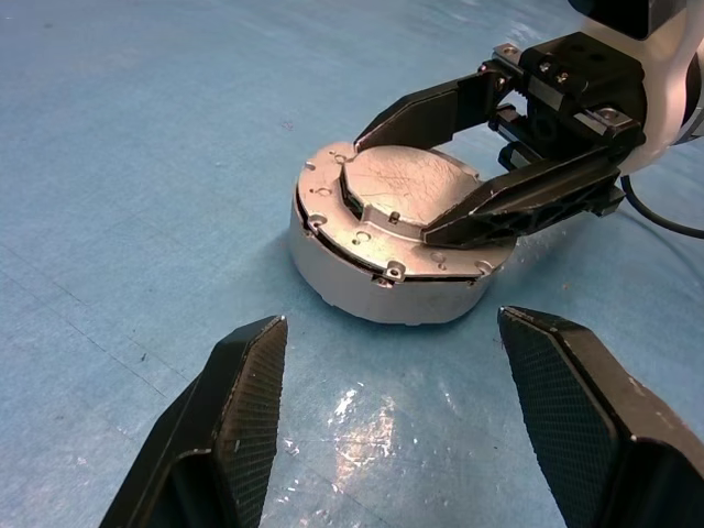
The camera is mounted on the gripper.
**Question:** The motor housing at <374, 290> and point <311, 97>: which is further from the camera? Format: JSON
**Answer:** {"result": "point <311, 97>"}

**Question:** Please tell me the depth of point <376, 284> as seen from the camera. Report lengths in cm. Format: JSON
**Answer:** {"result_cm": 15.4}

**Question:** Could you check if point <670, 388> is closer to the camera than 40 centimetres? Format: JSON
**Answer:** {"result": true}

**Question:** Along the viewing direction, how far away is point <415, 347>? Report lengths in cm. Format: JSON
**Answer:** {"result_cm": 17.5}

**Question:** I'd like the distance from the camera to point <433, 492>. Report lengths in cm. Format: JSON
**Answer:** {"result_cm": 14.1}

